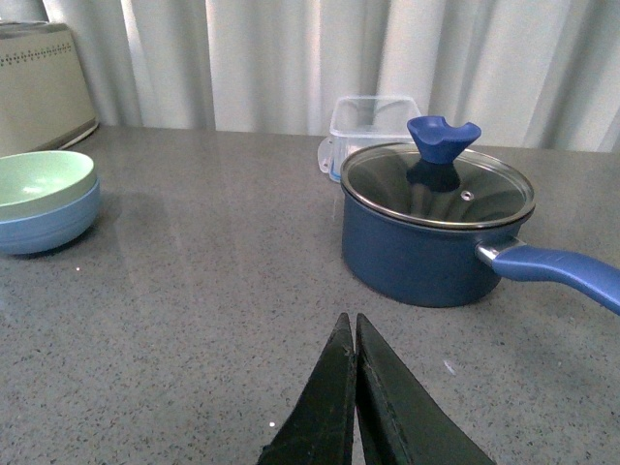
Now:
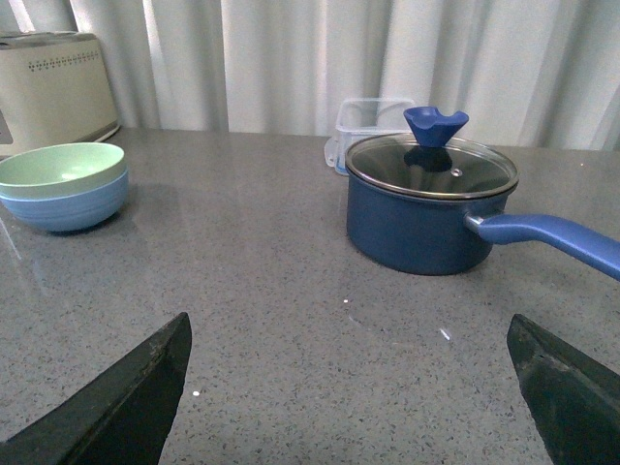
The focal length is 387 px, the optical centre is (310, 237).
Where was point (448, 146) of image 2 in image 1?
[455, 160]
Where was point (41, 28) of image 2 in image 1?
[6, 17]
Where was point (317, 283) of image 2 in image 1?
[309, 318]
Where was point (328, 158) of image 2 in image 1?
[322, 163]
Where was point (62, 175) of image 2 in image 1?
[24, 189]
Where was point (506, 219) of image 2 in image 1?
[524, 254]
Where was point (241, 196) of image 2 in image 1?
[227, 208]
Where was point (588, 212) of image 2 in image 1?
[602, 226]
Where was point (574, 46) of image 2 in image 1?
[586, 41]
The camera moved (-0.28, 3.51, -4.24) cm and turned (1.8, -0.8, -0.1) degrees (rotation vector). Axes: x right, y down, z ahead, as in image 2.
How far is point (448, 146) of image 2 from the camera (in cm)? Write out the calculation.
Same point in image 1: (455, 160)
Lens distortion: small
With the camera's turn undone = (455, 160) rotated by (-1.8, 0.8, 0.1) degrees = (460, 172)
Disparity in y = 172 - 146 = 26 px
Pixels from centre = 172 - 237 = -65 px
Depth = (focal length * move down - pixels from centre * move ahead) / disparity = (387 * 3.51 - (-65) * (-4.24)) / 26 = (1358.37 - 275.6) / 26 = 1082.77 / 26 = 41.6 cm
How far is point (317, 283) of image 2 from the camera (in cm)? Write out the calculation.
Same point in image 1: (309, 318)
Lens distortion: small
With the camera's turn undone = (309, 318) rotated by (-1.8, 0.8, 0.1) degrees = (314, 331)
Disparity in y = 331 - 283 = 48 px
Pixels from centre = 331 - 237 = 94 px
Depth = (focal length * move down - pixels from centre * move ahead) / disparity = (387 * 3.51 - 94 * (-4.24)) / 48 = (1358.37 - (-398.56)) / 48 = 1756.93 / 48 = 36.6 cm
